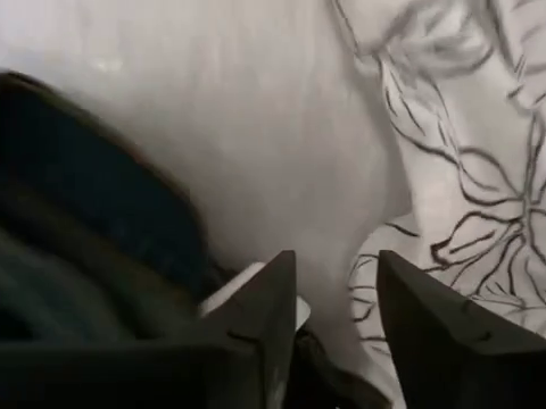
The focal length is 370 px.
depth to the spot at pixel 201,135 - 16.8 centimeters
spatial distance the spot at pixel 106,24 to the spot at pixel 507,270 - 20.5 centimeters
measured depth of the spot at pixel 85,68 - 17.7 centimeters
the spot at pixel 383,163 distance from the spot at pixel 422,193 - 2.0 centimeters
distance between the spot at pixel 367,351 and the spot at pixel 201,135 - 12.5 centimeters
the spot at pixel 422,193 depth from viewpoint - 14.7 centimeters
